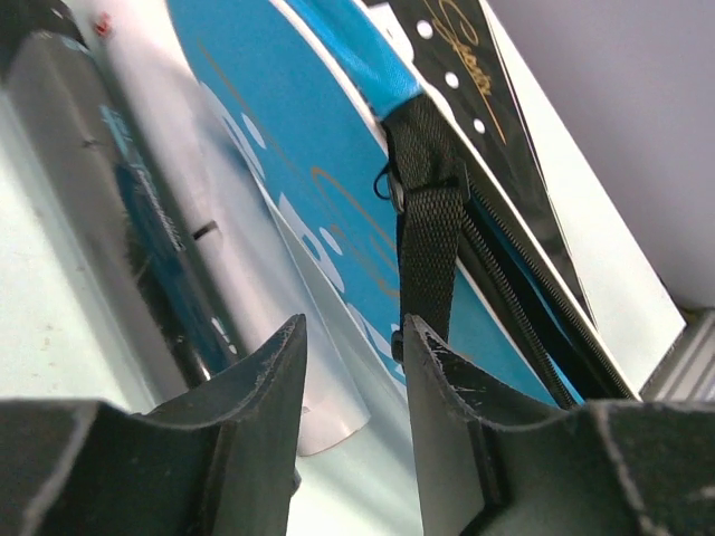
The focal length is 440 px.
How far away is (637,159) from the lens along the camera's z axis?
23.87 inches

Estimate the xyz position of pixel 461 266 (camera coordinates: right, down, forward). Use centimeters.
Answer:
(3.5, -0.2, 15.3)

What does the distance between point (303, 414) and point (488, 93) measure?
1.419ft

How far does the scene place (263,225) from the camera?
35.0cm

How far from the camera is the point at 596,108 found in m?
0.610

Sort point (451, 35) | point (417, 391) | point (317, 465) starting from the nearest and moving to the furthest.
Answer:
point (417, 391), point (317, 465), point (451, 35)

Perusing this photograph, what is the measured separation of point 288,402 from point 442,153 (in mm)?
88

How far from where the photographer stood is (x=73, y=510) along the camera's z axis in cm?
3.2

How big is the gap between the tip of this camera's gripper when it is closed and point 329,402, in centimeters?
18.7

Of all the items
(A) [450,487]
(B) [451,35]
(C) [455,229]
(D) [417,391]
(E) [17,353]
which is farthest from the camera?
(B) [451,35]

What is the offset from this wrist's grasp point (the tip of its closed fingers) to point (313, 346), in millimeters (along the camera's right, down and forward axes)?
(-34, 38, 177)

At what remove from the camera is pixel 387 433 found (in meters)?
0.395

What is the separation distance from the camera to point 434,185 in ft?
0.456

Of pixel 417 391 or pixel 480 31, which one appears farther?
pixel 480 31

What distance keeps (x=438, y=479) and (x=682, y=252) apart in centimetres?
71.7

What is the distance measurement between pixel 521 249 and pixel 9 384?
336 mm

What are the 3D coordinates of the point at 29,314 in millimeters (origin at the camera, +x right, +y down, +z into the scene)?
(-234, 30, 305)

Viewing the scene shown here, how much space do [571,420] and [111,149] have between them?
1.094ft

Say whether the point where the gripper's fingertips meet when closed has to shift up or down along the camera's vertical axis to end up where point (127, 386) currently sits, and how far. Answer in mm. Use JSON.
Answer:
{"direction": "down", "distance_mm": 68}

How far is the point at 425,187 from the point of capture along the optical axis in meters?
0.139

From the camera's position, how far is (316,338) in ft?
1.086

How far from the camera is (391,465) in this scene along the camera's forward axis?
15.41 inches

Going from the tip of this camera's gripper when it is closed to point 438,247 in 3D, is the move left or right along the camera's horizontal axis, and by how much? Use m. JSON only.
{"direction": "right", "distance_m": 0.027}

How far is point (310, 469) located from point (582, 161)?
0.520 m

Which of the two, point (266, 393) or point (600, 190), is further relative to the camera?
point (600, 190)

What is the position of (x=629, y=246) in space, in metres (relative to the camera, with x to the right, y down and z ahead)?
(0.370, -0.035, 0.597)

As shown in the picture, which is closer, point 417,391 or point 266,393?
point 266,393
